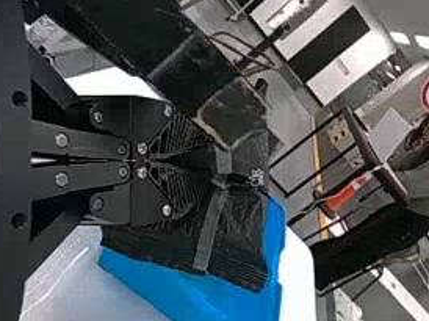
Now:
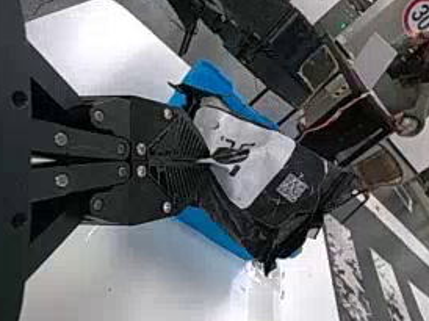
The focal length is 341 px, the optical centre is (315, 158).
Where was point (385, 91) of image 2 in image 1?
[401, 164]
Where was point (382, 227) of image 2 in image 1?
[398, 308]
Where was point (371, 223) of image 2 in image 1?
[386, 301]
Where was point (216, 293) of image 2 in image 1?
out of view
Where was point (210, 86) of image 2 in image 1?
hidden
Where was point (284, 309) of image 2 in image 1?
out of view
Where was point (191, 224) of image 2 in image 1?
[156, 305]
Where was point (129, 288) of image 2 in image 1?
out of view
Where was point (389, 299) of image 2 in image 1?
out of view
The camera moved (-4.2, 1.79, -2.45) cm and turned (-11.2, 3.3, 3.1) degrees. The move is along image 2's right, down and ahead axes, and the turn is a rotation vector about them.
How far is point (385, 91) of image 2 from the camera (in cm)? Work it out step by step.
In image 1: (401, 164)
Lens distortion: small
Corrected for the turn = (401, 164) rotated by (11.2, -3.3, -3.1) degrees = (380, 93)
Disparity in x = 380 - 385 = -5 px, too small to triangulate
Depth by eye: about 212.2 cm
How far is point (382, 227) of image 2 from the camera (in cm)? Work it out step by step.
In image 1: (398, 308)
Lens distortion: small
Corrected for the turn = (398, 308) rotated by (11.2, -3.3, -3.1) degrees = (379, 229)
Disparity in x = 379 - 382 = -3 px, too small to triangulate
Depth by eye: about 403.5 cm
